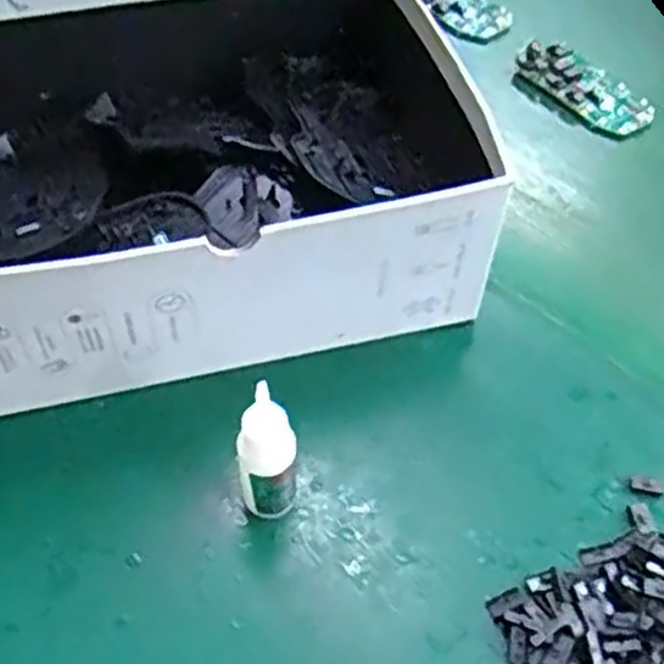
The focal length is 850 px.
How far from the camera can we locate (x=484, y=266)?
38.3cm

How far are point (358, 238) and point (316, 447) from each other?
92 millimetres

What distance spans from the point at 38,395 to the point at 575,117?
0.368 metres

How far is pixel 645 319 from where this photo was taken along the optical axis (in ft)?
1.402

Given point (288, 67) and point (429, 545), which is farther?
point (288, 67)

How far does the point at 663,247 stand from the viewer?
46.9 centimetres

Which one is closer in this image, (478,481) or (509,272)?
(478,481)

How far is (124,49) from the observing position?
451 mm

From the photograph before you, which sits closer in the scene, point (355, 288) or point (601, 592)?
point (601, 592)

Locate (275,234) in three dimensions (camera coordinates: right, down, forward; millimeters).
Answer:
(-21, -37, 325)

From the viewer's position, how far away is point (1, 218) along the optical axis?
424mm

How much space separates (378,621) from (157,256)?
0.159m

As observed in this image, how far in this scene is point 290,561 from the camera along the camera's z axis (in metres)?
0.332

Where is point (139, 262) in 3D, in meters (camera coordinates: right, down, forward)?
(-0.071, -0.026, 0.318)

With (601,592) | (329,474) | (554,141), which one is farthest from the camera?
(554,141)

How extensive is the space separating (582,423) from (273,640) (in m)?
0.167

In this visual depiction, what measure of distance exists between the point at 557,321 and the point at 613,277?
5.1cm

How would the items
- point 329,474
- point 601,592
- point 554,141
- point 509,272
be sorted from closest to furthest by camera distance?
point 601,592, point 329,474, point 509,272, point 554,141

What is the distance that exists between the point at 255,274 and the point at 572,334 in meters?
0.166

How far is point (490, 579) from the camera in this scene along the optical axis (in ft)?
1.082

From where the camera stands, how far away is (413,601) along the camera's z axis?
12.70 inches

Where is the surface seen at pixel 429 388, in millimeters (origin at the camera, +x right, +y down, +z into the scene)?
(45, 26, 393)

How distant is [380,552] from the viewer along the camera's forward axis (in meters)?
0.337
